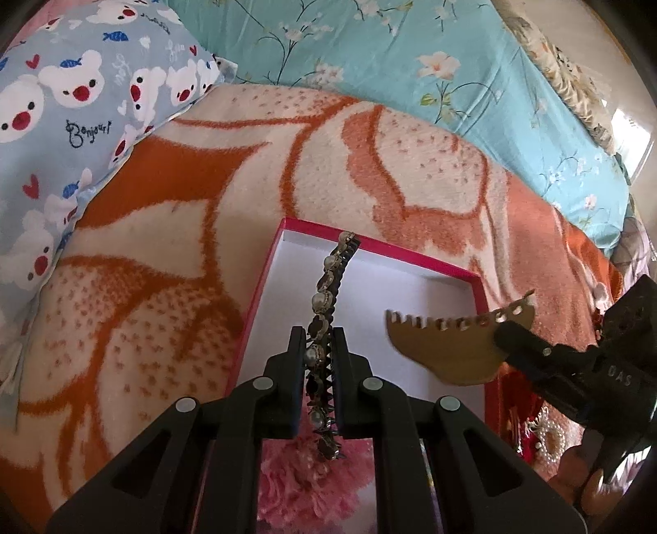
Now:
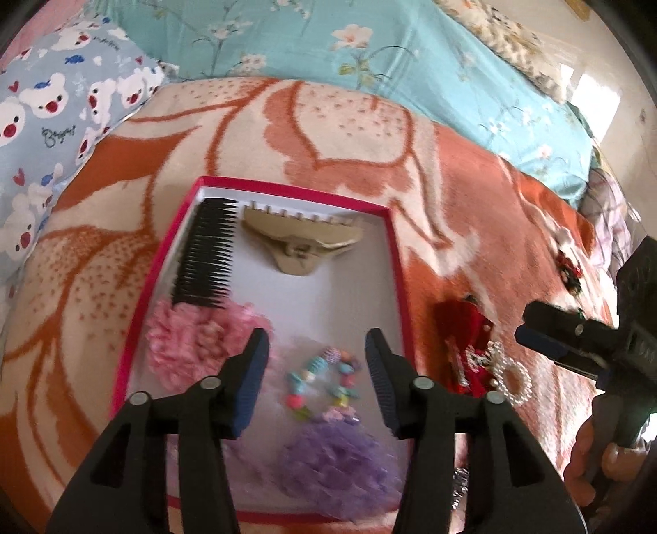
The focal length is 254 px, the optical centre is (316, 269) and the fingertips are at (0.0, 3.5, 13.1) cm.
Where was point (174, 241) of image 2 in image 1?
[257, 306]
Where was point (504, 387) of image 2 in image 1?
[545, 447]
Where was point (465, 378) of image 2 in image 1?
[521, 445]
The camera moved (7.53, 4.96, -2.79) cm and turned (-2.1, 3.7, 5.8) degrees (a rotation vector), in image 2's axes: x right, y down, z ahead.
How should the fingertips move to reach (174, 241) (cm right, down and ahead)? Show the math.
Match in image 1: (257, 306)
Lens distortion: too large to triangulate
Estimated depth: about 19.8 cm
Right of the camera: about -12.5 cm
Down from the camera: about -2.4 cm
Offset = (right, down, depth) - fingertips = (-12.5, -2.4, 19.8) - (0.0, 3.5, 13.1) = (-12.5, -5.9, 6.7) cm
Between the fingers? no
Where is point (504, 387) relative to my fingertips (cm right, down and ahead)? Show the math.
Match in image 1: (545, 447)
Lens distortion: too large to triangulate
Estimated depth: about 19.0 cm
Right of the camera: about 19.9 cm
Down from the camera: about 12.5 cm
Offset = (right, down, depth) - fingertips = (19.9, 12.5, 19.0) - (0.0, 3.5, 13.1) = (19.9, 9.0, 5.9) cm
Between the fingers? no
